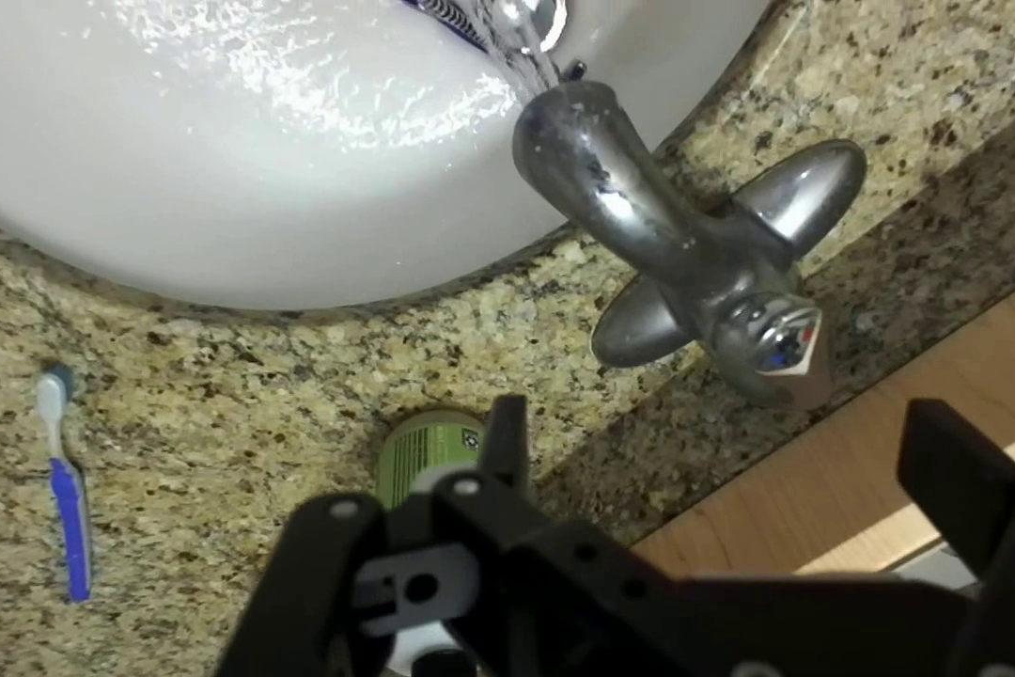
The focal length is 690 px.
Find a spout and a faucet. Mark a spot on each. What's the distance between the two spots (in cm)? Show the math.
Spout: pixel (583, 158), depth ≈ 22.2 cm
Faucet: pixel (712, 290), depth ≈ 27.9 cm
Difference across the image ≈ 6.5 cm
Depth difference = 27.9 - 22.2 = 5.7 cm
Distance = √(difference across the image² + depth difference²) = √(6.5² + 5.7²) = 8.6 cm
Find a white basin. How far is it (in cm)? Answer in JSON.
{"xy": [248, 147], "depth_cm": 37.9}
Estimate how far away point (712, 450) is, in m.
0.347
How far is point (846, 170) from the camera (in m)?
0.313
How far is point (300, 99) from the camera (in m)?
0.385
